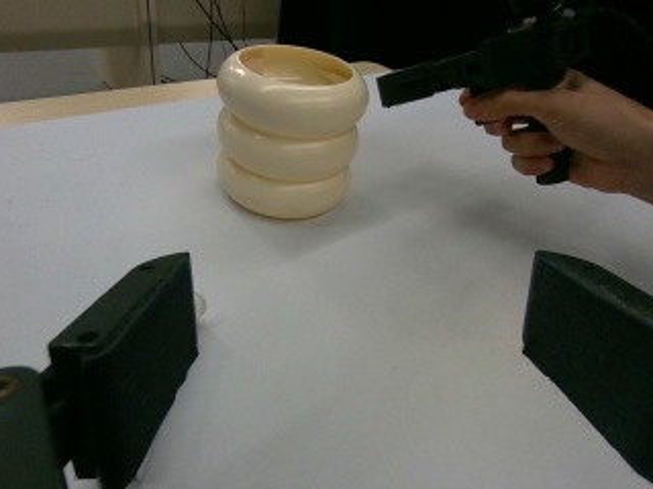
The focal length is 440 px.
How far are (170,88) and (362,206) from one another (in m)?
0.328

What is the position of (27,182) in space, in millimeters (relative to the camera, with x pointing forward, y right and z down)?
(320, -217, -45)

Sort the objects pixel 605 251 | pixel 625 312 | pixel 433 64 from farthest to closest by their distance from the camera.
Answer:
pixel 605 251 → pixel 433 64 → pixel 625 312

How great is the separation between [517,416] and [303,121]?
20.7 centimetres

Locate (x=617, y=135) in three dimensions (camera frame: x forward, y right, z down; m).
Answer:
(0.283, 0.187, -0.070)

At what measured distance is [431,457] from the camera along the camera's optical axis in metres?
0.209

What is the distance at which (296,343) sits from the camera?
0.815ft

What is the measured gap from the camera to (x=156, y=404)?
80 mm

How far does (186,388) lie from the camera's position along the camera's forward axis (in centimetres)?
21.7

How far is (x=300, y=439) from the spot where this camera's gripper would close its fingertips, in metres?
0.127

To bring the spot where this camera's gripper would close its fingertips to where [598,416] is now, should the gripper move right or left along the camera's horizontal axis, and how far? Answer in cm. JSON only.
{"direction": "right", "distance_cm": 4.0}

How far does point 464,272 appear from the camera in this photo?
0.321m

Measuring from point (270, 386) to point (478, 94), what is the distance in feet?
0.777

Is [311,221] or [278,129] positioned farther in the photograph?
[311,221]

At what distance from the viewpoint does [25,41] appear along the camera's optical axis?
148.4 centimetres

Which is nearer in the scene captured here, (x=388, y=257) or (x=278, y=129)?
(x=278, y=129)

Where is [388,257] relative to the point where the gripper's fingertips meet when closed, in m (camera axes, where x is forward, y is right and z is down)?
(0.206, 0.035, 0.002)

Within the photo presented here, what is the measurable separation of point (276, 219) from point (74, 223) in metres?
0.137

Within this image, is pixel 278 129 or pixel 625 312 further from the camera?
pixel 278 129

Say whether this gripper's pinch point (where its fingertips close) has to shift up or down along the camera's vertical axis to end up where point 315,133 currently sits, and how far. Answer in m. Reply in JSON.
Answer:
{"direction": "up", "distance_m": 0.078}

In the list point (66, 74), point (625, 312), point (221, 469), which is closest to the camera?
point (625, 312)

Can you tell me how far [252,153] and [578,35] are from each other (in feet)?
0.702

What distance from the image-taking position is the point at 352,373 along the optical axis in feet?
0.783

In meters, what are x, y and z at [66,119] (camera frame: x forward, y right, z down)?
(0.399, -0.236, -0.114)

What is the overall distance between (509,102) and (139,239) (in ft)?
0.867

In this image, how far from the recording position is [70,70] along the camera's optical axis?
7.359 feet

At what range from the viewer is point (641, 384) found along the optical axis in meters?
0.071
